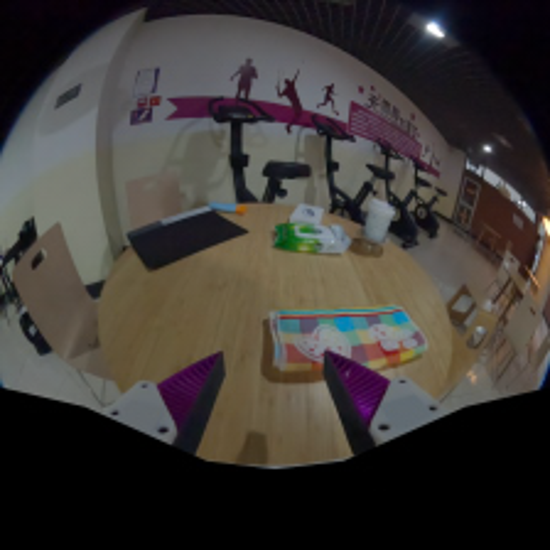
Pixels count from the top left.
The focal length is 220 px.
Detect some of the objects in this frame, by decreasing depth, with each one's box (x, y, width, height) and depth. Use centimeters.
1. black exercise bike: [209, 96, 103, 108]; 130.1 cm
2. wooden chair: [125, 172, 57, 56]; 116.3 cm
3. white tissue pack: [290, 204, 34, 19]; 75.0 cm
4. green wet wipes package: [273, 223, 78, 30]; 58.3 cm
5. white plastic cup: [363, 199, 32, 44]; 58.0 cm
6. black mat: [128, 209, 120, 61]; 52.8 cm
7. colorful checkered cloth: [270, 307, 157, 64]; 33.5 cm

